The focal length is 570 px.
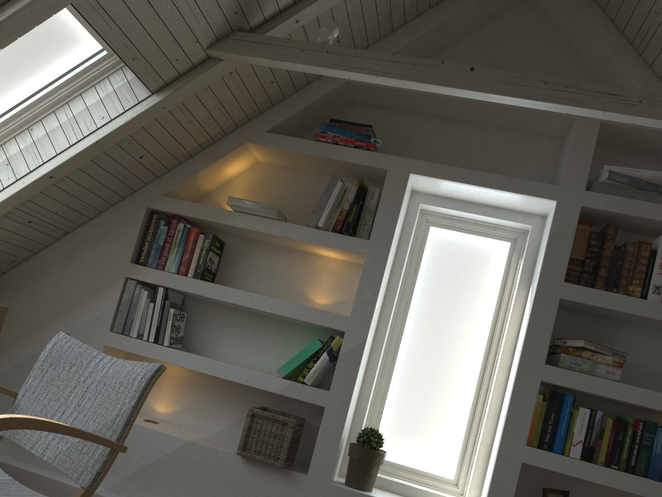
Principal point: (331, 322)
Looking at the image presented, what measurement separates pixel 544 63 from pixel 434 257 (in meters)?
0.99

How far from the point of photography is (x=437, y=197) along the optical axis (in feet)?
8.43

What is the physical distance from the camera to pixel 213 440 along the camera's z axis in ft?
8.37

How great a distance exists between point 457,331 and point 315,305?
2.19 ft

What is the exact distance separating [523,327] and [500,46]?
131 centimetres

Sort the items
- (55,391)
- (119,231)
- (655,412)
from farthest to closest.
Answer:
(119,231), (655,412), (55,391)

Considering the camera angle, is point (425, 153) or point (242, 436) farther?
point (425, 153)

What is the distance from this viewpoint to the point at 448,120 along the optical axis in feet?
8.55

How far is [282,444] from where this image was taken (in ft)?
7.54

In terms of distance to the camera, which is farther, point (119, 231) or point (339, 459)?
point (119, 231)

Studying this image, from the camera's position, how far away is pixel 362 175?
2.57 metres

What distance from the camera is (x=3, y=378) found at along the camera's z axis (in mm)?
2599

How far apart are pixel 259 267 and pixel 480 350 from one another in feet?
3.58

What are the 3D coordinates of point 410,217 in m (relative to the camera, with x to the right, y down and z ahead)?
(0.36, -0.48, 2.58)

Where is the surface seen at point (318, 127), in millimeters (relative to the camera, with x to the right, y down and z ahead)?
(-60, -932, 2715)

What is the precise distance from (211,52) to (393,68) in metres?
0.67

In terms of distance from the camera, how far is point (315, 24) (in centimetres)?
220

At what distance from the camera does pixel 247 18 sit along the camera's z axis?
6.58ft

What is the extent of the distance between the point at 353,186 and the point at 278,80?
0.54 meters

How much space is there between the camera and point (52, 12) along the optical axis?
1576 millimetres

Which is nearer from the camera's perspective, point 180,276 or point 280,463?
point 280,463

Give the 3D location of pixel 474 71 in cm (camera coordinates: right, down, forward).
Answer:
(47, -82, 185)

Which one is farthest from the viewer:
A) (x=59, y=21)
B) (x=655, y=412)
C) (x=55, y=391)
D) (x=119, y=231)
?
(x=119, y=231)
